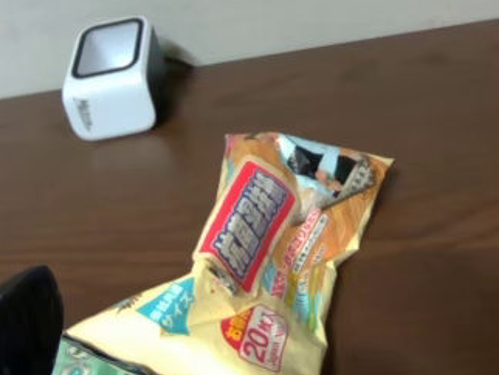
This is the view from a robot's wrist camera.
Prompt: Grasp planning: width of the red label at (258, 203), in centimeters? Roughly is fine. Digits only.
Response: 4

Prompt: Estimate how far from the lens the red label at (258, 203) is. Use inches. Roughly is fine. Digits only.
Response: 12

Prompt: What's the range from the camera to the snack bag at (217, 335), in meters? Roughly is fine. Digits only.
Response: 0.23

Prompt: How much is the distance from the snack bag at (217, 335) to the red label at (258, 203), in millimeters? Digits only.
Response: 88

